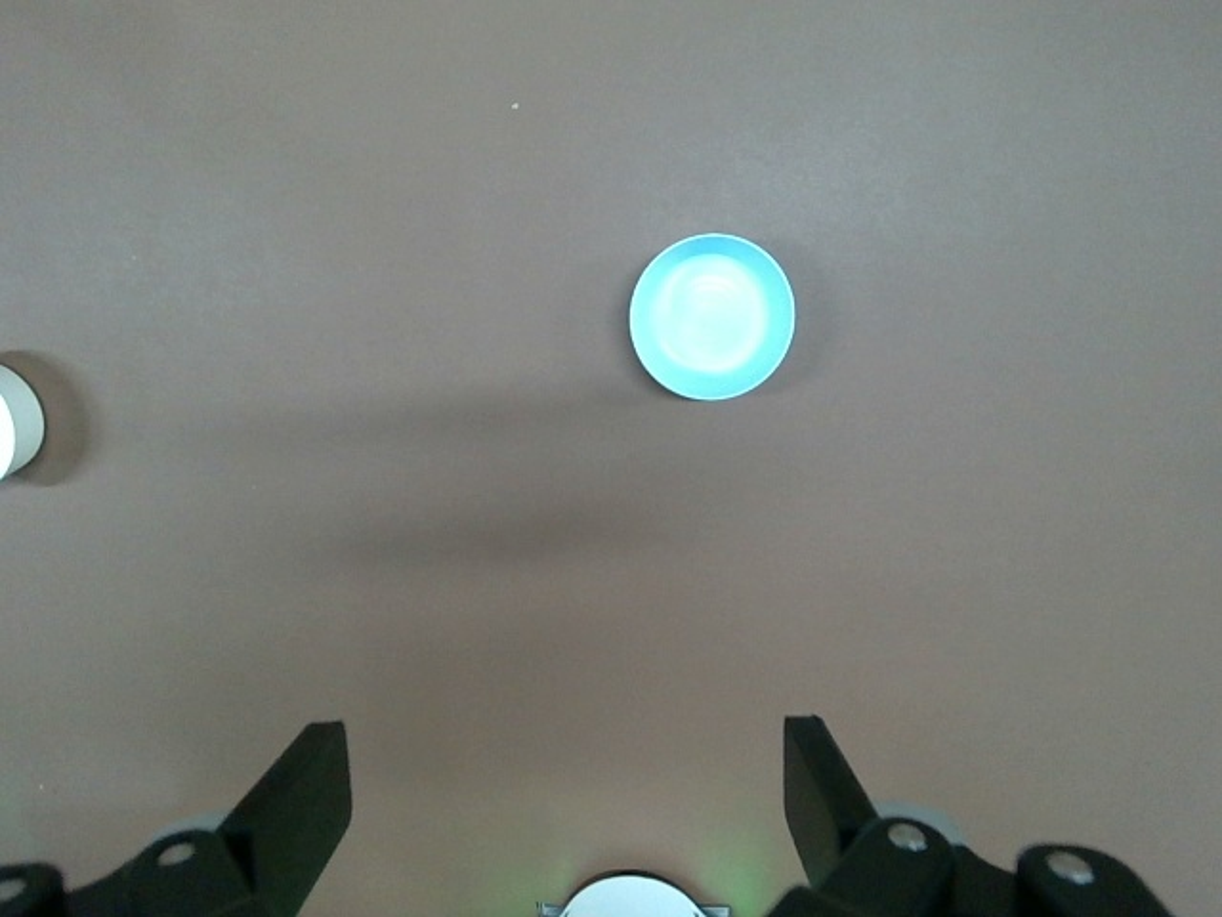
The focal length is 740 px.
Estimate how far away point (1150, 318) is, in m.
0.548
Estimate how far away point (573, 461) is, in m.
0.611
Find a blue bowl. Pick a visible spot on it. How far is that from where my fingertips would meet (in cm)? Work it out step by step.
Where the fingertips would meet: at (567, 730), depth ≈ 16.4 cm
Blue bowl: at (711, 316), depth ≈ 56.8 cm
Ahead = object depth - fingertip depth = 56.8 - 16.4 = 40.4 cm
Right of the fingertips ≈ 8.4 cm
Down from the fingertips ≈ -17.1 cm
Straight-line distance = sqrt(ahead^2 + right^2 + down^2) = sqrt(40.4^2 + 8.4^2 + (-17.1)^2) = 44.7 cm
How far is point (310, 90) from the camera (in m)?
0.562
